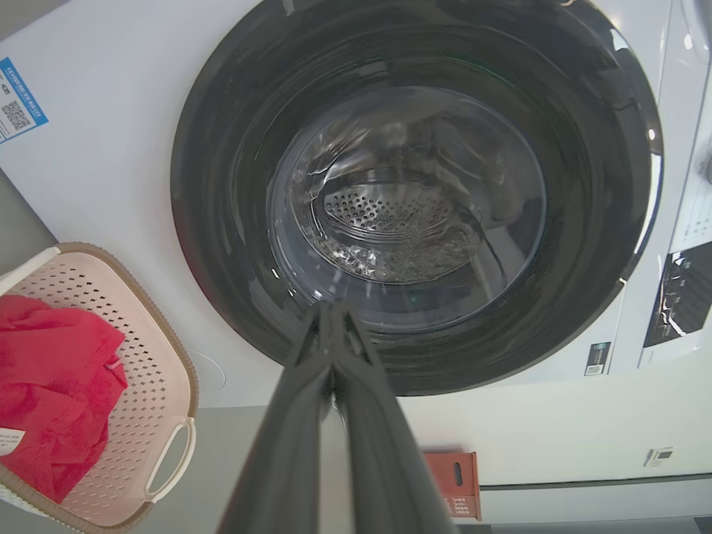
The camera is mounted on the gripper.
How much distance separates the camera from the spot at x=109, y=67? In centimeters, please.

33.2 centimeters

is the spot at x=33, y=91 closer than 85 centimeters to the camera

yes

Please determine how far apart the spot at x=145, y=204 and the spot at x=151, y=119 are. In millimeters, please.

107 millimeters

